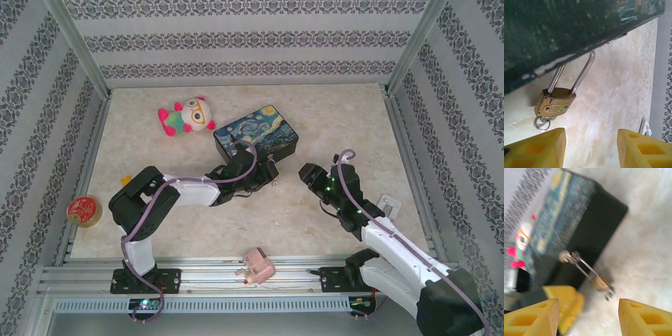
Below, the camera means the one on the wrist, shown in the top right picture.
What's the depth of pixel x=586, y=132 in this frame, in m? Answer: 0.193 m
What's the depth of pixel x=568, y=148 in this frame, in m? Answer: 0.167 m
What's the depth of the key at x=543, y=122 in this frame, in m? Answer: 0.136 m
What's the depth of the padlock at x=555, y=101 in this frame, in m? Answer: 0.111 m
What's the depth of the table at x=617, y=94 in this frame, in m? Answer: 0.267 m
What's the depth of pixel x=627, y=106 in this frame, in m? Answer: 0.314 m
